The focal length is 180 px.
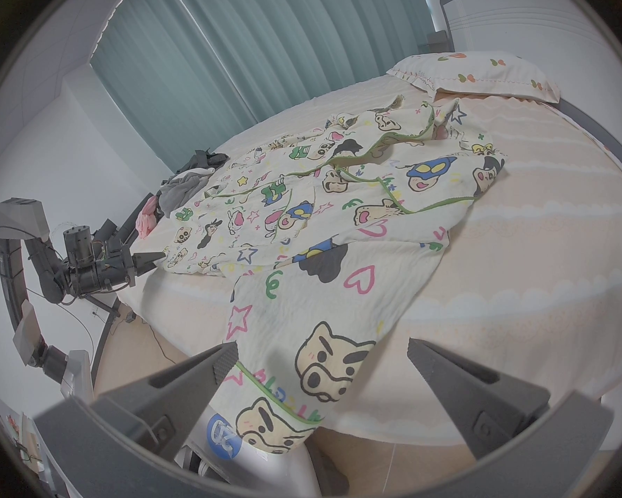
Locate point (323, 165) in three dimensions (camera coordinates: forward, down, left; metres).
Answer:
(0.238, -0.116, -0.017)

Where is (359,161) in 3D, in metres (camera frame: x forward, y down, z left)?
(0.210, -0.111, -0.061)

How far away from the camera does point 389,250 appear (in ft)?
0.372

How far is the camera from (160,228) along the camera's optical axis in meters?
0.589

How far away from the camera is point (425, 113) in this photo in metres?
0.169

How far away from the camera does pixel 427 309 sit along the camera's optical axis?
0.095m

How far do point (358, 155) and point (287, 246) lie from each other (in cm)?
14.4

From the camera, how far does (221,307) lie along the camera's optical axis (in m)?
0.175

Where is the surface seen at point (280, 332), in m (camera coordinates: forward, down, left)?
(0.113, 0.055, 0.020)

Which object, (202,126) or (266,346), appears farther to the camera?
(202,126)

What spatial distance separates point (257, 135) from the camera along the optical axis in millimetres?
802

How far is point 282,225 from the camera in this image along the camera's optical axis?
7.99 inches

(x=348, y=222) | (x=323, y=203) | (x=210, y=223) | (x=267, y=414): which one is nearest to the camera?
(x=267, y=414)

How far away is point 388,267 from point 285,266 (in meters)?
0.078

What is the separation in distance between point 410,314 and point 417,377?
0.039 m

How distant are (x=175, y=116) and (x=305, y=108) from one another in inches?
68.26

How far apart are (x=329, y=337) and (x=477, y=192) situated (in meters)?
0.167

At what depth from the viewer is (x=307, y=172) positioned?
0.846 ft

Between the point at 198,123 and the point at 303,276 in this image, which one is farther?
the point at 198,123

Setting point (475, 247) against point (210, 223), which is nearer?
point (475, 247)

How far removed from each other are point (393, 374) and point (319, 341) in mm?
49

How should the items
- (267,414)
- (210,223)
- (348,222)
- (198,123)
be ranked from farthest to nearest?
(198,123), (210,223), (348,222), (267,414)

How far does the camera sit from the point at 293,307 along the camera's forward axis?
0.120 meters
